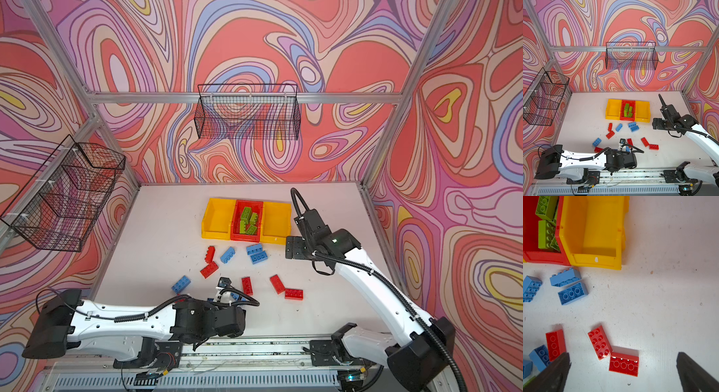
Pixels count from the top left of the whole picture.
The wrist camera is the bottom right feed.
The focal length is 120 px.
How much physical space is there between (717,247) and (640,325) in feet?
0.783

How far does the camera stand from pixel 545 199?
26.9 cm

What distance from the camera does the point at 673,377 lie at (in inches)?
10.15

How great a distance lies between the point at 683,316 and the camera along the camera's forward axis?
0.259 meters

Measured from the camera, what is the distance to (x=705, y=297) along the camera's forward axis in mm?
254

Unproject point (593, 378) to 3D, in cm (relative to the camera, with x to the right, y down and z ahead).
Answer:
(-6.8, 19.4, 28.6)

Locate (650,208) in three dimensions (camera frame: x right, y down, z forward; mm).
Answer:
(71, -197, 279)

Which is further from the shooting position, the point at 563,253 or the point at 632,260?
the point at 632,260

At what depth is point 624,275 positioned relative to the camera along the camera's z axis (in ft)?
0.926

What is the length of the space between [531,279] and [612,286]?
201 millimetres

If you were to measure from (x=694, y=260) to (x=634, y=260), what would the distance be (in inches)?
5.41

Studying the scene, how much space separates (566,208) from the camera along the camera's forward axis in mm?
225

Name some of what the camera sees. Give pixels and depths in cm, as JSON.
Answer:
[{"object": "red lego", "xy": [624, 364], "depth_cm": 25.5}]

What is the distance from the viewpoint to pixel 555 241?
0.951ft

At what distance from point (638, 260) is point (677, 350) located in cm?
21.4

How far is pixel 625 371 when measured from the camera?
0.830ft

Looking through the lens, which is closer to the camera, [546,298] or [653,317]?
[653,317]

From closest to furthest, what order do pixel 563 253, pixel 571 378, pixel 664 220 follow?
pixel 563 253 < pixel 664 220 < pixel 571 378
